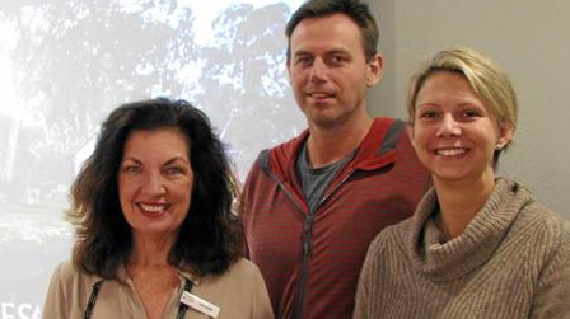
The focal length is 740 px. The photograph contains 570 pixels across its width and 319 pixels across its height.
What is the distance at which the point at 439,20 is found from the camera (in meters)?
2.16

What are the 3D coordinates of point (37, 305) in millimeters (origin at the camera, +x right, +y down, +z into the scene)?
(-931, 550, 2726)

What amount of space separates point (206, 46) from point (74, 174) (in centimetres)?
71

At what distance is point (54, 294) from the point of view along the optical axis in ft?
4.99

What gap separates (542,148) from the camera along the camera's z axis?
6.77 ft

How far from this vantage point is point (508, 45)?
6.85 feet

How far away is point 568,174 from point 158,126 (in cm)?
116

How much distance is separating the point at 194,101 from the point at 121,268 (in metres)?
1.04

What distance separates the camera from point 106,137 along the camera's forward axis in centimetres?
154

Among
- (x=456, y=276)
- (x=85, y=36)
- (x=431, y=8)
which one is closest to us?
(x=456, y=276)

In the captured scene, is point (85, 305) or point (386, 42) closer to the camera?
point (85, 305)

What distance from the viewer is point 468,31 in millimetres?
2129

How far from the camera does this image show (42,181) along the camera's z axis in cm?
272

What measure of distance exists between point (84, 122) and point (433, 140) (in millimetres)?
1631

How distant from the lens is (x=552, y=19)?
6.73ft

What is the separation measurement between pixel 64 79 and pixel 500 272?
1.89 metres

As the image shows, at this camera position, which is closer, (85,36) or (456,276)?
(456,276)

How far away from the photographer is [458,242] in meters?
1.29

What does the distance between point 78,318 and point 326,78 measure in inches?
30.0

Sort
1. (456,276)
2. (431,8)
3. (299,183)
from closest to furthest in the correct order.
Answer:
(456,276) → (299,183) → (431,8)

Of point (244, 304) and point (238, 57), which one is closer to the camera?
point (244, 304)

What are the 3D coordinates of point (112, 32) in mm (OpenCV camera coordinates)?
(-604, -446, 2587)

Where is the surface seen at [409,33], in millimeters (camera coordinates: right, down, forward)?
(361, -367, 2186)
